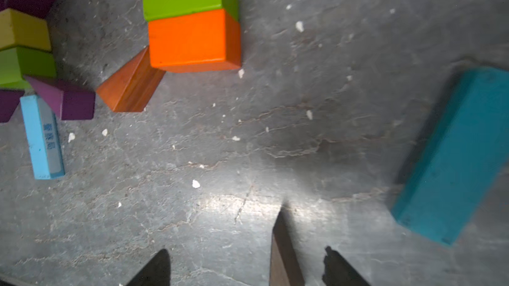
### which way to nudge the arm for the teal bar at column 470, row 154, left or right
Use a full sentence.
From the hand's current position, the teal bar at column 470, row 154 is to the right.

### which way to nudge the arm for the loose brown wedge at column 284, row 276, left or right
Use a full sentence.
From the hand's current position, the loose brown wedge at column 284, row 276 is to the right.

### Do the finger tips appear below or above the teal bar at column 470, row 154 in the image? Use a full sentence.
In the image, the finger tips are below the teal bar at column 470, row 154.

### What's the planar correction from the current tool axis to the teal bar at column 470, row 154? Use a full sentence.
To line the gripper up with the teal bar at column 470, row 154 in its own frame, it should move 12 cm to the right and 3 cm up.

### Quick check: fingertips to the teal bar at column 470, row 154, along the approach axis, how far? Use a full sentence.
The gripper's remaining advance to be level with the teal bar at column 470, row 154 is 3 cm.

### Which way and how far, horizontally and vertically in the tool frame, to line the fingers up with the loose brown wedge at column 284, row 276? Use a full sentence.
In the gripper's own frame, pointing the fingers straight at the loose brown wedge at column 284, row 276 calls for a shift of 2 cm to the right and 5 cm down.

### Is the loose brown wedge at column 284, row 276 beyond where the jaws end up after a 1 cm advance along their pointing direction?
yes

